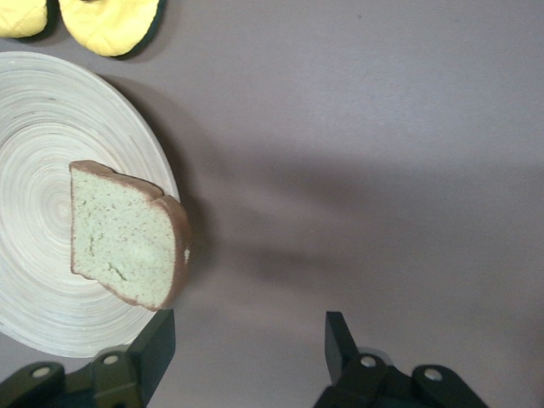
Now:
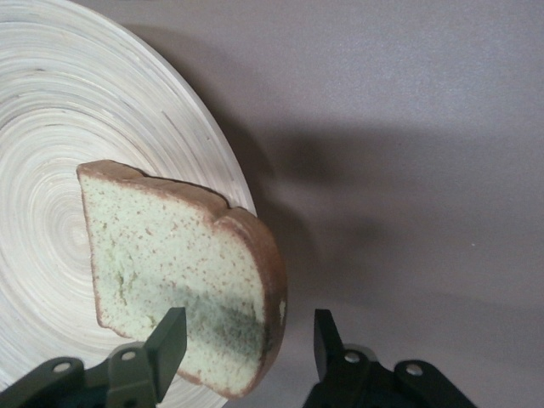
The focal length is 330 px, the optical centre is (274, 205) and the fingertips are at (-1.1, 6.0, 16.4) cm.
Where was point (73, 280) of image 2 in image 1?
[54, 242]
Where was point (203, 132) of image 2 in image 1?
[151, 150]
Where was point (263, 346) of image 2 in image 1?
[174, 274]
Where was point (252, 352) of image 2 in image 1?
[168, 278]
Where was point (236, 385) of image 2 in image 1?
[158, 301]
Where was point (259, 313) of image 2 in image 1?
[172, 254]
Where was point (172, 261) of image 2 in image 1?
[126, 225]
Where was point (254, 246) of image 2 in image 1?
[172, 215]
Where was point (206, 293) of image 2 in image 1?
[144, 244]
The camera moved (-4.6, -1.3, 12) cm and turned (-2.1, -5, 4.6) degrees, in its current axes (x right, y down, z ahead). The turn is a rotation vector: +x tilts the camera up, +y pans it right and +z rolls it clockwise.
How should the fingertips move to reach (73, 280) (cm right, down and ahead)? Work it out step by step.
Same point in image 1: (54, 242)
Lens distortion: small
Corrected for the turn = (54, 242) rotated by (2.1, 5, -4.6) degrees = (97, 244)
Disparity in y = 244 - 280 = -36 px
Pixels from centre = 244 - 205 = 39 px
Depth = (focal length * move down - pixels from centre * move ahead) / disparity = (330 * (-1.3) - 39 * 12) / (-36) = (-429 - 468) / (-36) = -897 / (-36) = 24.9 cm
Right of the camera = (x - centre x) * depth / focal length = (73 - 274) * 24.9 / 330 = -15.2 cm
Down from the camera = (y - centre y) * depth / focal length = (280 - 205) * 24.9 / 330 = 5.7 cm
From the fingertips = (right, down, depth) - fingertips = (-15.2, 5.7, 24.9) - (-1.1, 6.0, 16.4) = (-14.1, -0.3, 8.5) cm
Between the fingers? no
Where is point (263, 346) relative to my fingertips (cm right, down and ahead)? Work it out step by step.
Same point in image 1: (174, 274)
Lens distortion: small
Corrected for the turn = (174, 274) rotated by (2.1, 5, -4.6) degrees = (210, 267)
Disparity in y = 267 - 346 = -79 px
Pixels from centre = 267 - 205 = 62 px
Depth = (focal length * move down - pixels from centre * move ahead) / disparity = (330 * (-1.3) - 62 * 12) / (-79) = (-429 - 744) / (-79) = -1173 / (-79) = 14.8 cm
Right of the camera = (x - centre x) * depth / focal length = (263 - 274) * 14.8 / 330 = -0.5 cm
Down from the camera = (y - centre y) * depth / focal length = (346 - 205) * 14.8 / 330 = 6.3 cm
From the fingertips = (right, down, depth) - fingertips = (-0.5, 6.3, 14.8) - (-1.1, 6.0, 16.4) = (0.6, 0.3, -1.6) cm
Between the fingers? yes
